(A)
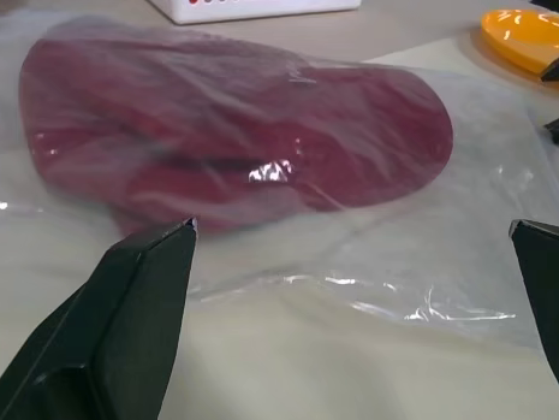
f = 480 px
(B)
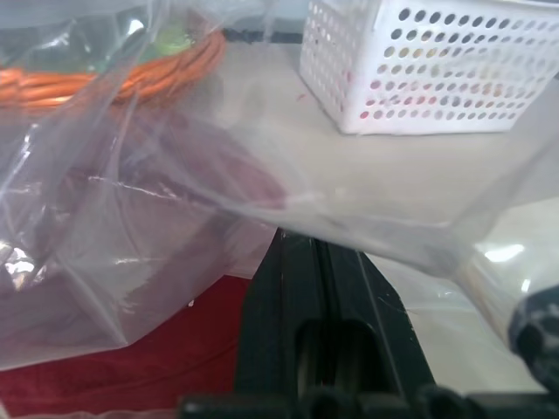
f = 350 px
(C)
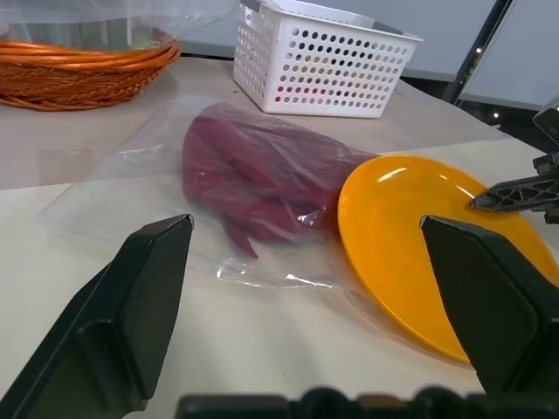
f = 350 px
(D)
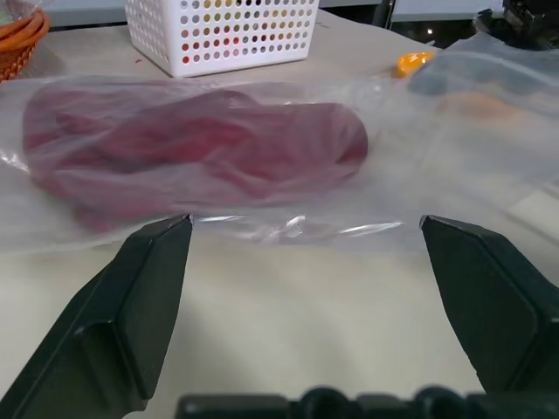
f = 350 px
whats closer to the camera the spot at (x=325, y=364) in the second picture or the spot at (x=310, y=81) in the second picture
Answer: The spot at (x=325, y=364) in the second picture.
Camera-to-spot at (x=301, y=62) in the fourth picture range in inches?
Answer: 20.3 inches.
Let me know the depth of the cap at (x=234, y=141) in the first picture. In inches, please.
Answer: 8.9 inches.
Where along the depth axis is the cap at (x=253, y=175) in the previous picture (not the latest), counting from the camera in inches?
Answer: 10.3 inches.
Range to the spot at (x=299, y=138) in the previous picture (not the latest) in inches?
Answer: 12.9 inches.
